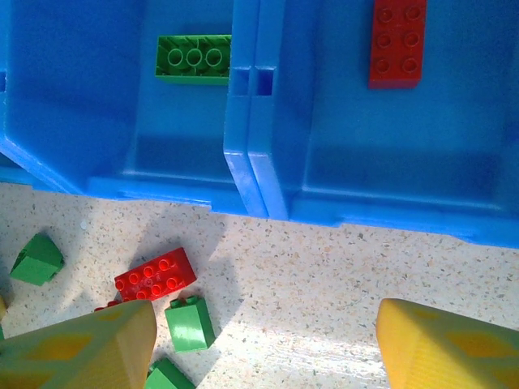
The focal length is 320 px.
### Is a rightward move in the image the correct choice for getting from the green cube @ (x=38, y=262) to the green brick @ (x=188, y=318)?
yes

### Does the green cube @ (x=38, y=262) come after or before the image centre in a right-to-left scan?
after

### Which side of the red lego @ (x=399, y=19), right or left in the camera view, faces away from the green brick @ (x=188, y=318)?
right

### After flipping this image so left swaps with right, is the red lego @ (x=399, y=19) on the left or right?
left

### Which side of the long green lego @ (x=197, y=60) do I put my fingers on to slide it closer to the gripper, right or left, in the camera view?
left

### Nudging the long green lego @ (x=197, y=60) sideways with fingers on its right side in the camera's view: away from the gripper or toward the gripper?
away from the gripper

